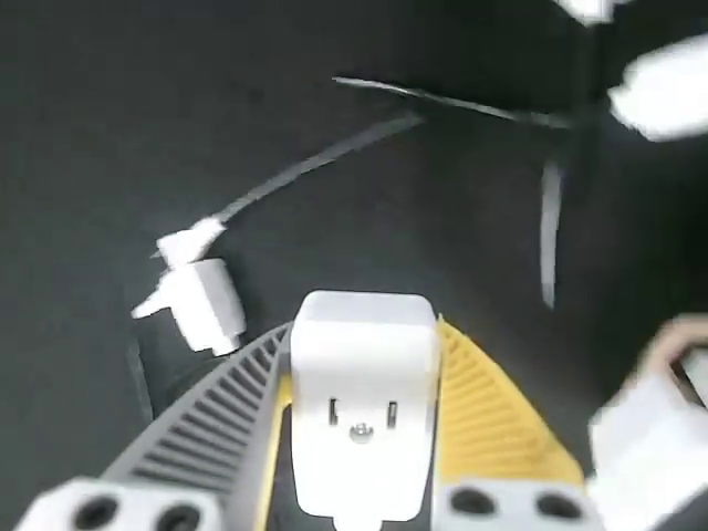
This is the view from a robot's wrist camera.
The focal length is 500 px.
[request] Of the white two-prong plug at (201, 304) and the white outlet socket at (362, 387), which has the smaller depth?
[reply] The white outlet socket.
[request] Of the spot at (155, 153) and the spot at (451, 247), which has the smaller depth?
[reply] The spot at (451, 247).
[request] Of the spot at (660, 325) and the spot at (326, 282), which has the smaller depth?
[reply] The spot at (660, 325).
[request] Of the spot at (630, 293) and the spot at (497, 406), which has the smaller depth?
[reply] The spot at (497, 406).
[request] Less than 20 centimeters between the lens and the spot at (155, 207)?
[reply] No.
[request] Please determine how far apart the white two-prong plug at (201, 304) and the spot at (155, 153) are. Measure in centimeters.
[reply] 11.3 centimeters.
